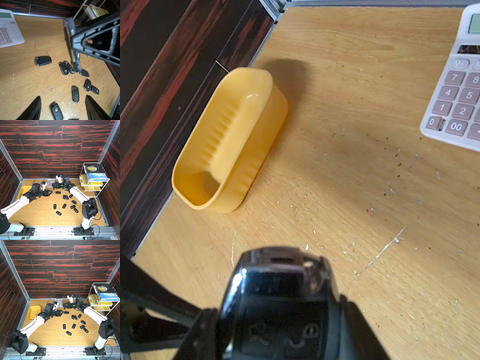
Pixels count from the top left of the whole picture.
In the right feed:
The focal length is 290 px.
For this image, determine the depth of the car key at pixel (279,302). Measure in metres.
0.082m or so.
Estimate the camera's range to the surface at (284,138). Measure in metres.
Maybe 0.487m.
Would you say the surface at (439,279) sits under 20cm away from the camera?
Nope
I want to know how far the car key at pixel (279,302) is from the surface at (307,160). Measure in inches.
Just about 14.4in.
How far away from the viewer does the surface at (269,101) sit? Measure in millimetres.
The surface at (269,101) sits about 449mm away.
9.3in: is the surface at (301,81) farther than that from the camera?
Yep
